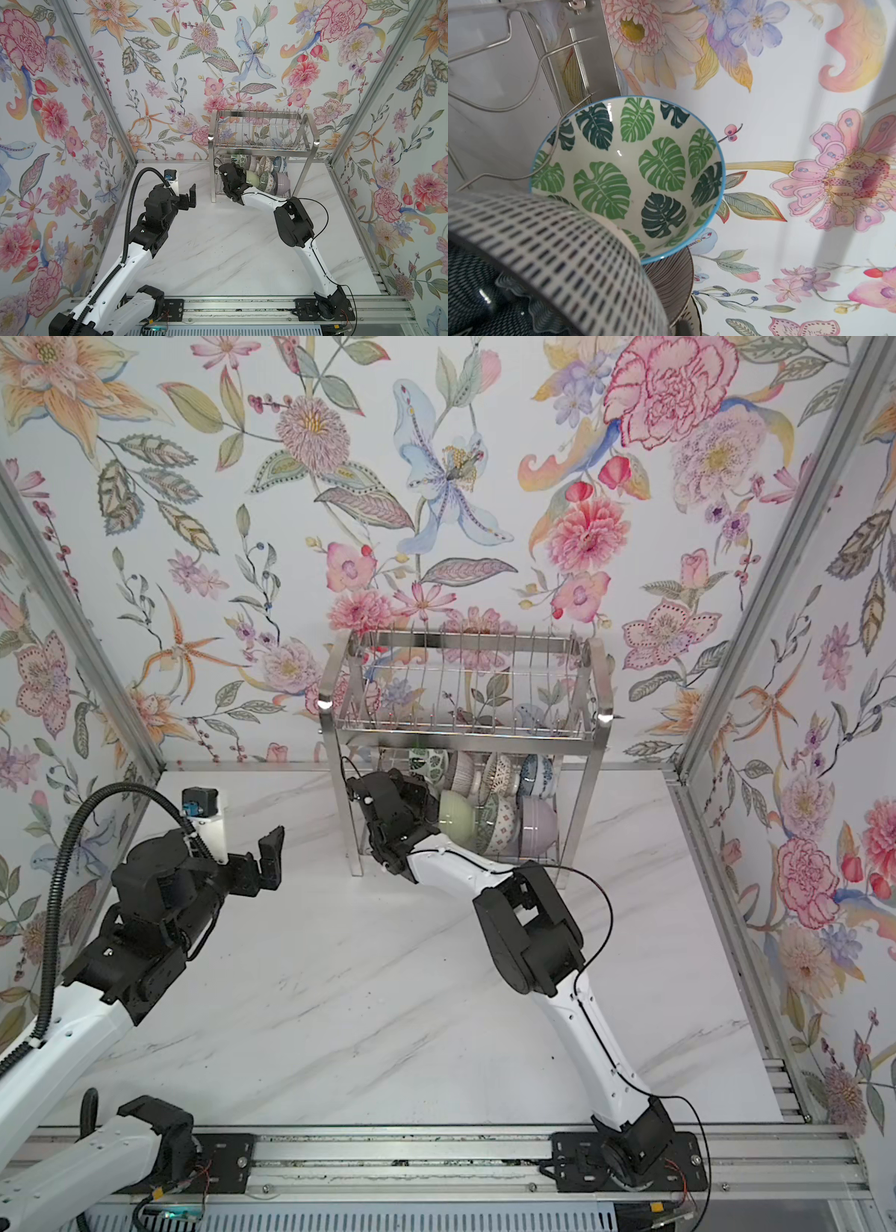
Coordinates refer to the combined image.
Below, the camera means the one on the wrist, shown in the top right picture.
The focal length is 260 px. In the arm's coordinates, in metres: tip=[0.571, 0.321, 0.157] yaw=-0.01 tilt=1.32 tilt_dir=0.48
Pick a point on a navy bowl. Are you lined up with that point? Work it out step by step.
Navy bowl: pixel (478, 307)
Spot straight below the gripper: (479, 306)
Gap right in the picture ≈ 0.000 m
Gap up in the picture ≈ -0.001 m
Picture right, in the arm's axes = (cos(yaw), sin(yaw)) = (cos(-0.01), sin(-0.01)) = (1.000, -0.010)
Picture up, in the arm's axes = (-sin(yaw), cos(yaw)) = (0.010, 1.000)
Move = gap right · picture right + gap up · picture up = 0.000 · (1.000, -0.010) + (-0.001) · (0.010, 1.000) = (0.000, -0.001) m
New position = tip + move = (0.571, 0.321) + (0.000, -0.001) = (0.571, 0.320) m
Length of the move = √(0.000² + (-0.001)²) = 0.001 m
Lined up (within 0.02 m)? 0.001 < 0.02, so yes
